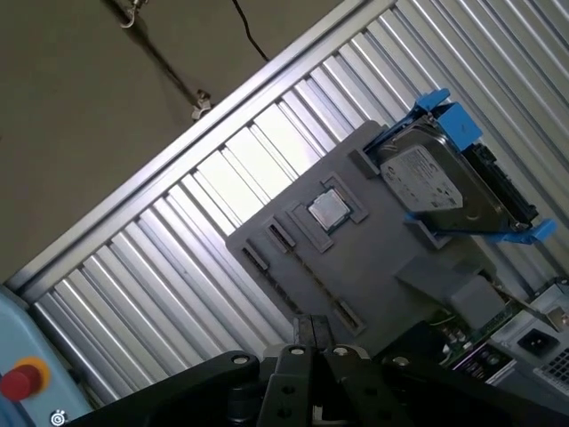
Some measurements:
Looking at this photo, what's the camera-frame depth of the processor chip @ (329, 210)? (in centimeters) 35.7 cm
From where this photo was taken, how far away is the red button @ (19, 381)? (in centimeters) 31.7 cm
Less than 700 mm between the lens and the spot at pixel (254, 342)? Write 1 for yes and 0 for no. 1
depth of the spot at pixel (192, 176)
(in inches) 14.7 in
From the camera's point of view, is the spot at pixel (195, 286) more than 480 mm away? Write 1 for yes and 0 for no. 0
